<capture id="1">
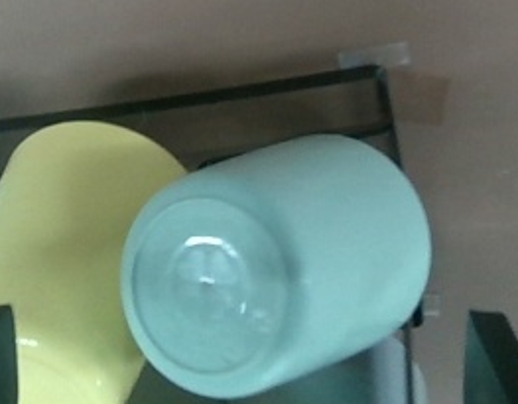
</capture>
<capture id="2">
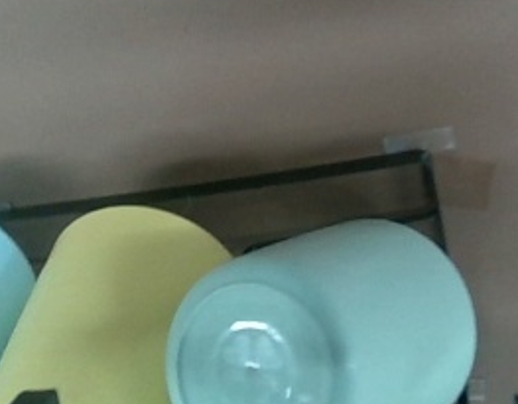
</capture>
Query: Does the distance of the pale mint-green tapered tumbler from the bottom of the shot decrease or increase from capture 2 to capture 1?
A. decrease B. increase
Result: B
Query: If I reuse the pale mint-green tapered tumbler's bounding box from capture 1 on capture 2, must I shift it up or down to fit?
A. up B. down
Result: B
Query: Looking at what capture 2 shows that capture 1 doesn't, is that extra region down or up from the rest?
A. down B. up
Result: B
